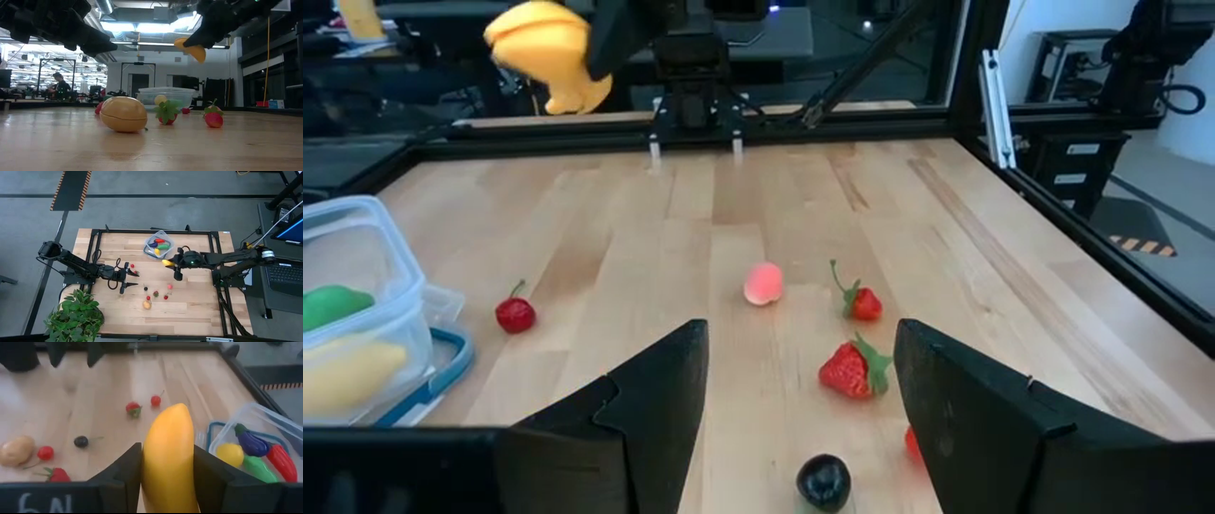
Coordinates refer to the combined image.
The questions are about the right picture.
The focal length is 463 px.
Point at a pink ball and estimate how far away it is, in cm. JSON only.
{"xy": [765, 283], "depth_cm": 34.0}
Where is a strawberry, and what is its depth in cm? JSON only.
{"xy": [849, 367], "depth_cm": 26.5}
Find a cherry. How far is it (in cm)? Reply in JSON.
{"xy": [517, 313], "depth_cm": 32.3}
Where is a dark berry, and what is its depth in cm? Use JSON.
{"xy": [824, 480], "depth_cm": 21.4}
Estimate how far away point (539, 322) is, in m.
0.34
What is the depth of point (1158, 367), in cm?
29.2
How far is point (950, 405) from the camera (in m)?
0.08
